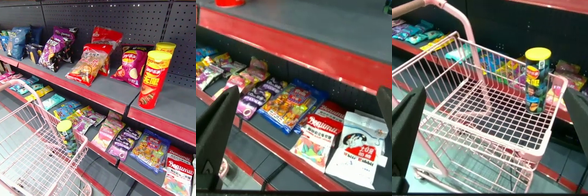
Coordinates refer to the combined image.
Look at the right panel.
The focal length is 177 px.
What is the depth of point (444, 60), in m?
1.041
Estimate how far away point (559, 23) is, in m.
0.813
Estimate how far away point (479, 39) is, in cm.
114.8
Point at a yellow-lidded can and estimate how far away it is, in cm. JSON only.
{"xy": [537, 80], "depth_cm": 52.2}
